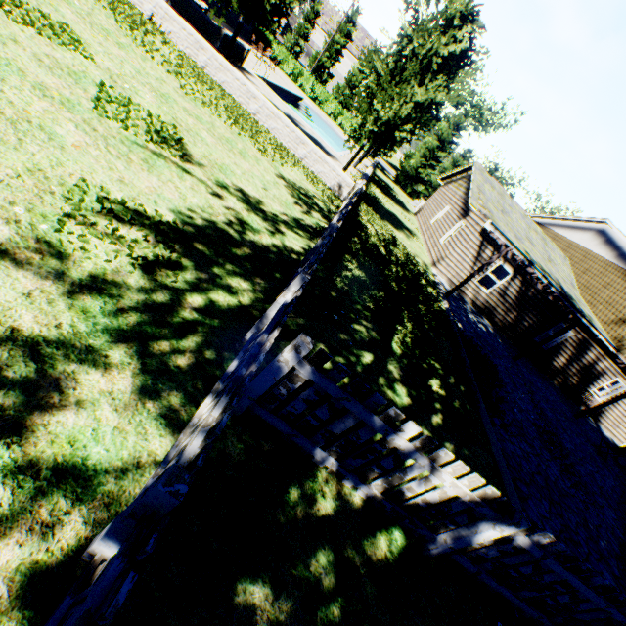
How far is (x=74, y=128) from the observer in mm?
4707

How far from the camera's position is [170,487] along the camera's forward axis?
4.42ft

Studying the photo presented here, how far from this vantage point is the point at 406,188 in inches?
1583

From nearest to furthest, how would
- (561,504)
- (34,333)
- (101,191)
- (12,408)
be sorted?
1. (12,408)
2. (34,333)
3. (101,191)
4. (561,504)

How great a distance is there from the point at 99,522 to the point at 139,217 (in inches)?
145

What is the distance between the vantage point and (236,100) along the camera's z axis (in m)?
12.5

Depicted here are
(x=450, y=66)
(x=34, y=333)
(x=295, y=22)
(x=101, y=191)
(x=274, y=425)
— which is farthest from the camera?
(x=295, y=22)

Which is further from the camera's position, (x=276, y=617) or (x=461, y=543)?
(x=461, y=543)

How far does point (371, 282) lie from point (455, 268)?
1015cm

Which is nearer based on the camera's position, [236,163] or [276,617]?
[276,617]

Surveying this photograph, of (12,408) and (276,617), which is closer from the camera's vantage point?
(12,408)

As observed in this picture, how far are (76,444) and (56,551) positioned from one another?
649mm

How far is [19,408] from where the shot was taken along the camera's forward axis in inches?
87.7

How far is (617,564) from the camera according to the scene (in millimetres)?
7324

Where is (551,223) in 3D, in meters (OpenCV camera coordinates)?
(22.06, -8.29, 28.98)

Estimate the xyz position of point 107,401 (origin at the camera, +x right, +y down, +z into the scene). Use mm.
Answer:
(-1723, 741, 2619)

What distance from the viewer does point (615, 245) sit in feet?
70.0

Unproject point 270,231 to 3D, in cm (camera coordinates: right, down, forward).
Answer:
(-93, -178, 682)

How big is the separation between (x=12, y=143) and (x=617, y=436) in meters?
29.3

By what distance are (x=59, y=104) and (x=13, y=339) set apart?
4.47 meters

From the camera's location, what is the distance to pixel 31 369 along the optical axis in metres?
2.43

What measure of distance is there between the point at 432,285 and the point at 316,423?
12242mm

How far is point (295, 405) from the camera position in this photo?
3150mm
